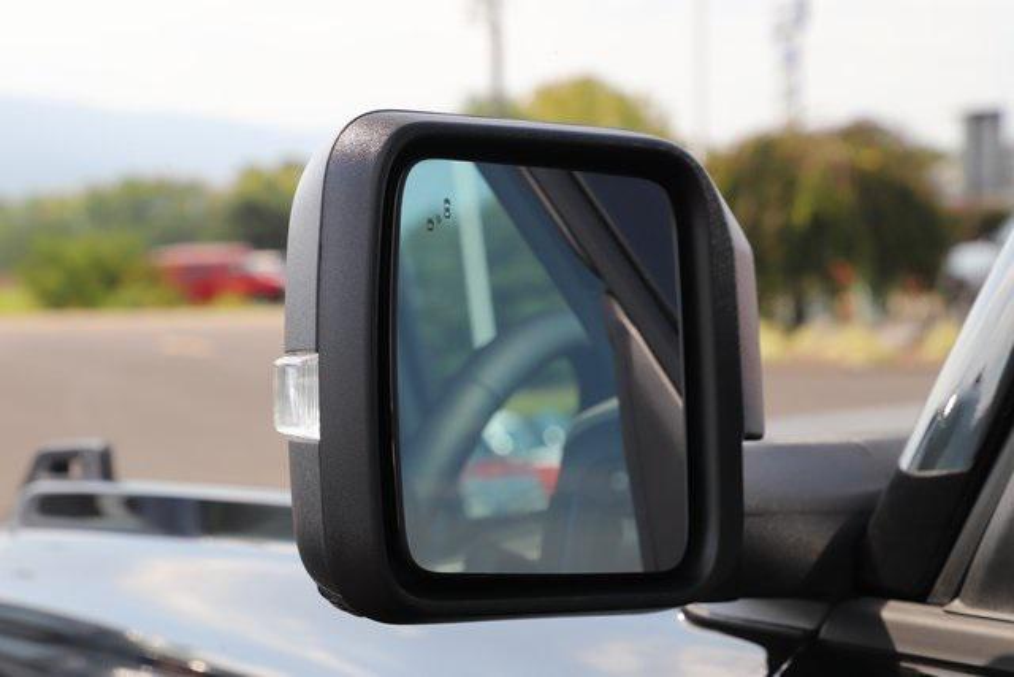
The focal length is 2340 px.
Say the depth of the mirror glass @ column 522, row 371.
1235 mm
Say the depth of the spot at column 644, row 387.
1131 mm
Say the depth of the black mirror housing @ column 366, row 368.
920 mm
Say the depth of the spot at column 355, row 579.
932 mm
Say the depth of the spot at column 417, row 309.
1251 mm
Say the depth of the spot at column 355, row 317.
923 mm
